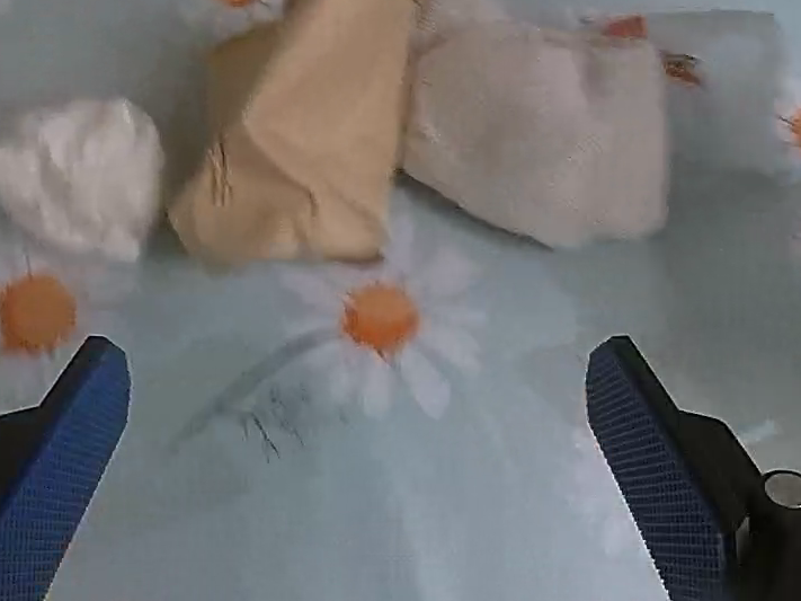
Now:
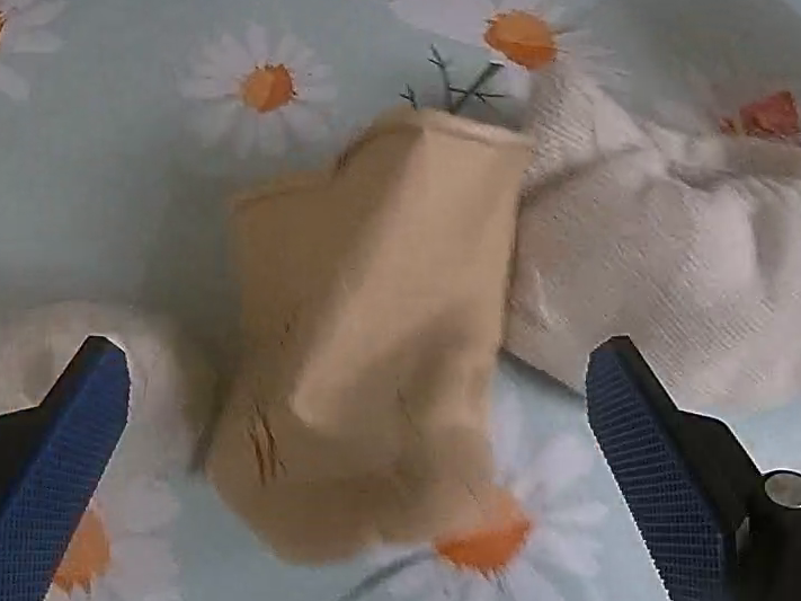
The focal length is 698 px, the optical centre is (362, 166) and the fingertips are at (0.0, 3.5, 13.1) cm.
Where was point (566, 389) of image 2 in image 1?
[450, 205]
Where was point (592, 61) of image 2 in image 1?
out of view
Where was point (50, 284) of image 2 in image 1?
[58, 112]
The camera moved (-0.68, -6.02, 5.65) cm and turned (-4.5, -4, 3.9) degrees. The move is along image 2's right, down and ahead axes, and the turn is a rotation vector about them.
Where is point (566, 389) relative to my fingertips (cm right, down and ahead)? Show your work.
In image 1: (450, 205)
Lens distortion: significant, but it mostly cancels in the depth
Without the rotation = (450, 205) rotated by (4.5, 4, -3.9) degrees = (501, 142)
Shift in y = 142 − 389 = -247 px
Pixels from centre = 142 − 166 = -24 px
Depth = (focal length × move down − pixels from centre × move ahead) ÷ shift = (698 × (-6.02) − (-24) × 5.65) ÷ (-247) = (-4201.96 − (-135.6)) ÷ (-247) = -4066.36 ÷ (-247) = 16.5 cm
Right of the camera ≈ 5.1 cm
Down from the camera ≈ 5.6 cm
From the fingertips = (right, down, depth) − fingertips = (5.1, 5.6, 16.5) − (0.0, 3.5, 13.1) = (5.1, 2.1, 3.4) cm
Would closing now pinch that exact spot? no
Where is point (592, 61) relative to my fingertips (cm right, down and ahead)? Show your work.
In image 1: out of view, so can't triangulate
Depth ≈ 19.7 cm
Right of the camera ≈ 6.8 cm
Down from the camera ≈ -3.1 cm
From the fingertips = (right, down, depth) − fingertips = (6.8, -3.1, 19.7) − (0.0, 3.5, 13.1) = (6.8, -6.6, 6.6) cm
Would closing now pinch that exact spot? no
